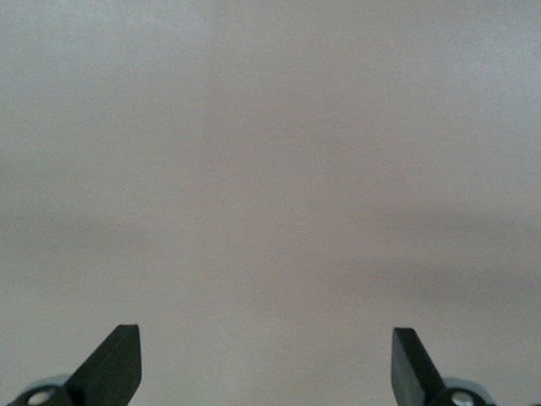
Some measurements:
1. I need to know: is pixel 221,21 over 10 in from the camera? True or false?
True
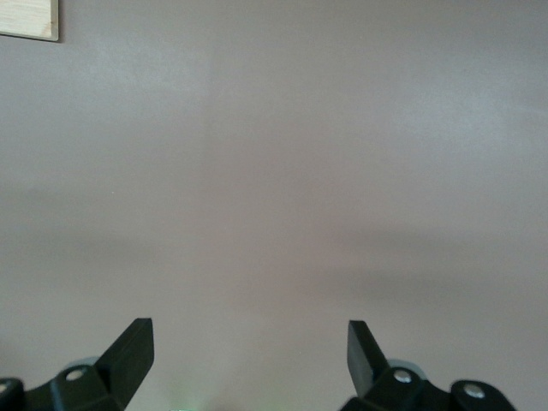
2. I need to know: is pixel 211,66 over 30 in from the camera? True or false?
False
